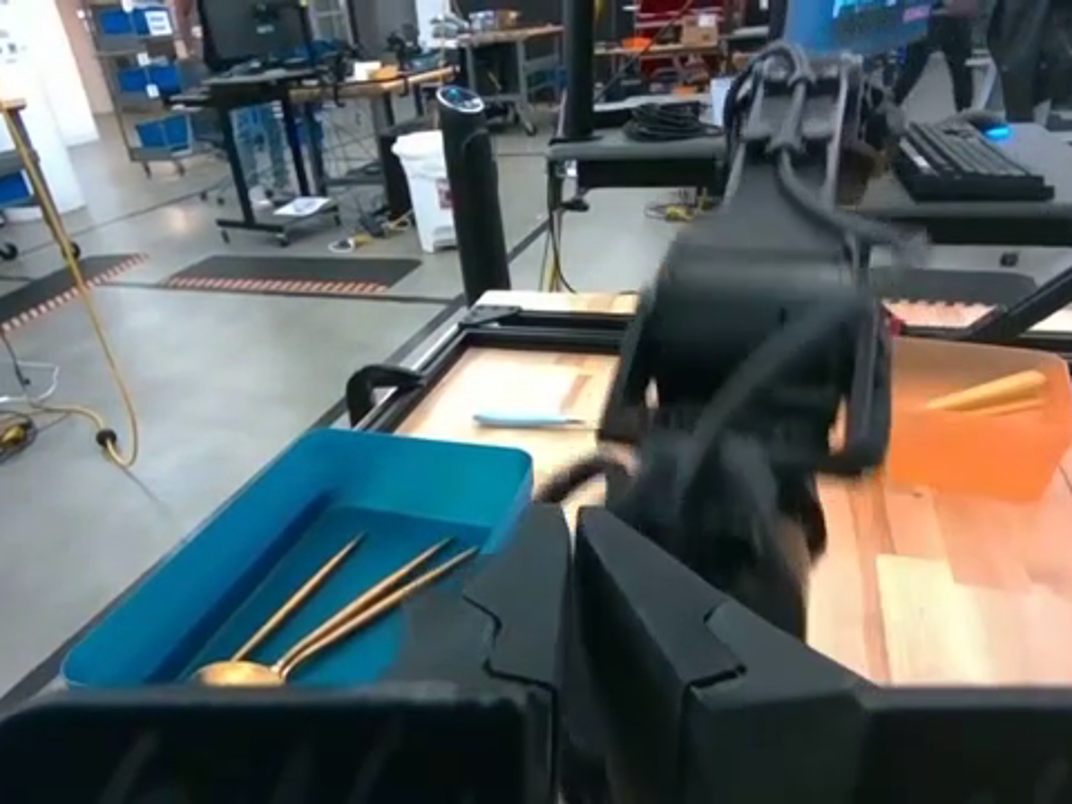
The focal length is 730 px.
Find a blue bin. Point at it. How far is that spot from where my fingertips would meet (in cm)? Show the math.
Where the fingertips would meet: pixel (571, 535), depth ~ 11.0 cm
Blue bin: pixel (416, 492), depth ~ 55.6 cm
Forward = object depth - fingertip depth = 55.6 - 11.0 = 44.6 cm
Right of the fingertips ~ -7.7 cm
Down from the fingertips ~ 4.5 cm
Distance = sqrt(forward**2 + right**2 + down**2) = sqrt(44.6**2 + (-7.7)**2 + 4.5**2) = 45.5 cm
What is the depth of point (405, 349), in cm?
289.0
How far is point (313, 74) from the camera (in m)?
4.12
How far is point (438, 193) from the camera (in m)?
3.63
